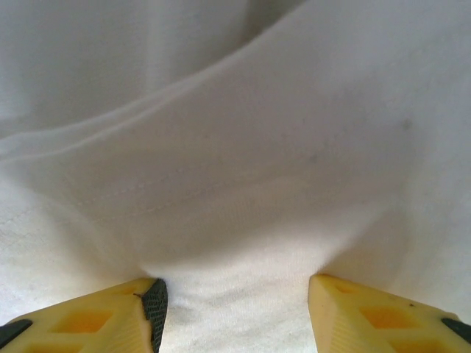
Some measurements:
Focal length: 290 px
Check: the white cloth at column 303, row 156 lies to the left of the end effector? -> No.
